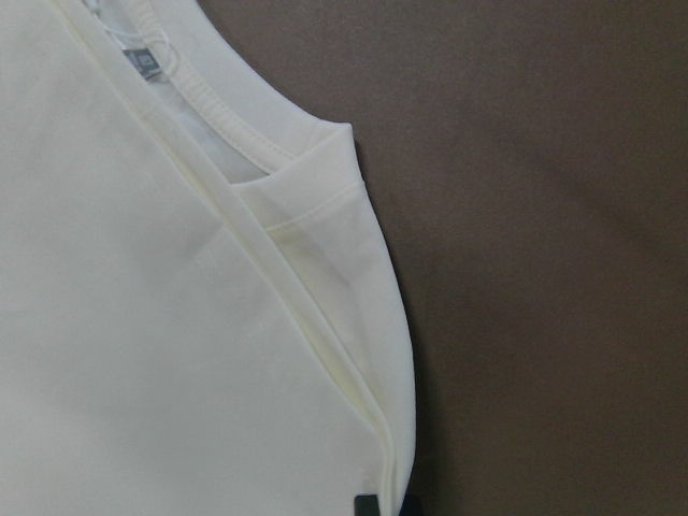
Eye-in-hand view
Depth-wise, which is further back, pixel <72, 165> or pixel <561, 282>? pixel <72, 165>
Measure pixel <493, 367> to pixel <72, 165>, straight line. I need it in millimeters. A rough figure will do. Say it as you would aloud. one hundred ninety-three millimetres
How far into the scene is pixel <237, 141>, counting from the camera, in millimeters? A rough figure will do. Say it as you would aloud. one hundred ninety-three millimetres
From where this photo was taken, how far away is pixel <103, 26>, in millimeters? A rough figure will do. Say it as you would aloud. two hundred seventeen millimetres
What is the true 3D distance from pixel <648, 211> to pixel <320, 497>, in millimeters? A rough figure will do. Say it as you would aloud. one hundred fifty-one millimetres
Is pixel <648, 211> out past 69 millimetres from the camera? yep
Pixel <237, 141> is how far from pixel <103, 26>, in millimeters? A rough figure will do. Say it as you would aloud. eighty-eight millimetres
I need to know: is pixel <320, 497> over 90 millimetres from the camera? yep
